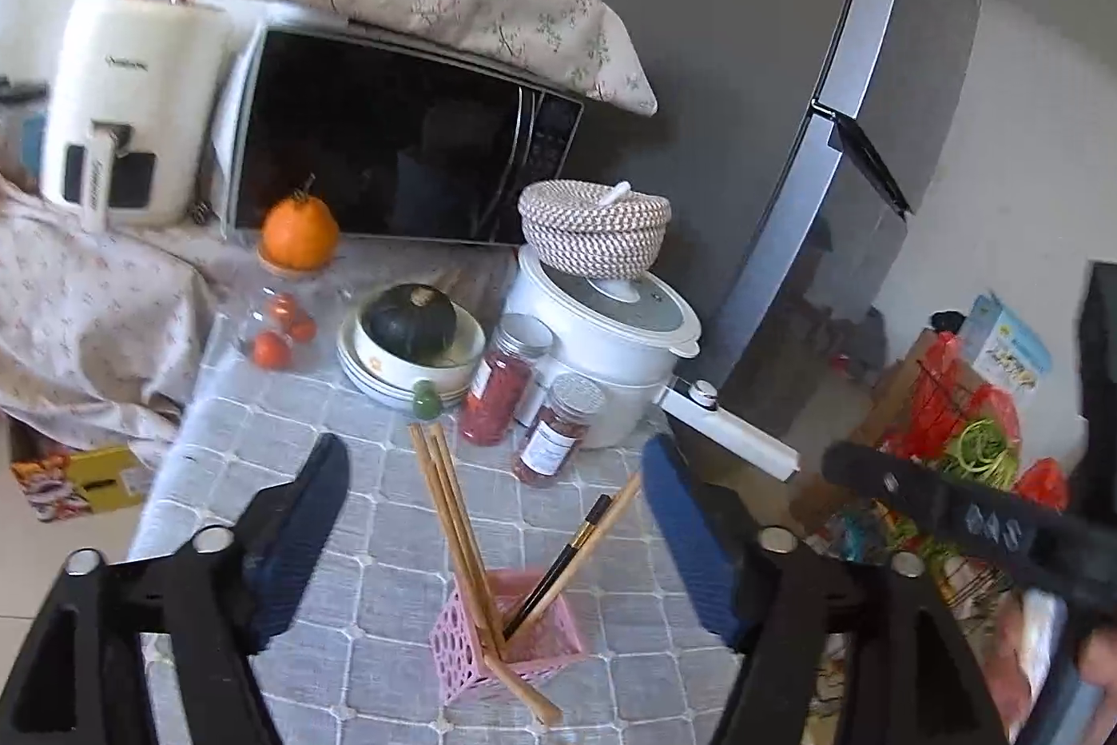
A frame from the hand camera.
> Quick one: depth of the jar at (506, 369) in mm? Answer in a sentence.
It's 494 mm away.
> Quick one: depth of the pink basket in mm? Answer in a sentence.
It's 272 mm away.
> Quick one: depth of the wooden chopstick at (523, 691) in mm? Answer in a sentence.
It's 169 mm away.
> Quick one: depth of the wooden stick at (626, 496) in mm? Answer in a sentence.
It's 307 mm away.
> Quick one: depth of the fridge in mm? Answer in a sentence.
It's 541 mm away.
